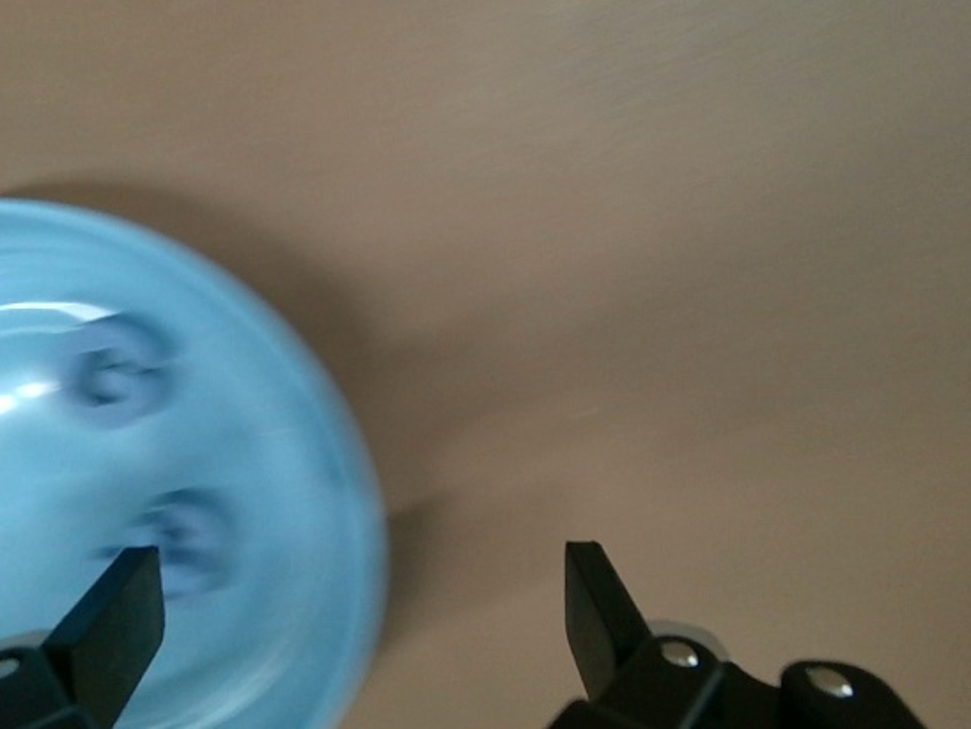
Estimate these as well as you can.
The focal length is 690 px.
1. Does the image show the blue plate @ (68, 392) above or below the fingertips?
above
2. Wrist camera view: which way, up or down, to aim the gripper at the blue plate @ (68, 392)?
up
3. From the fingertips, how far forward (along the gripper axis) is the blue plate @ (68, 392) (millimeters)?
roughly 38 millimeters
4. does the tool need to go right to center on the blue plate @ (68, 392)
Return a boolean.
false
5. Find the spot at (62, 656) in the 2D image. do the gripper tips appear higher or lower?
higher
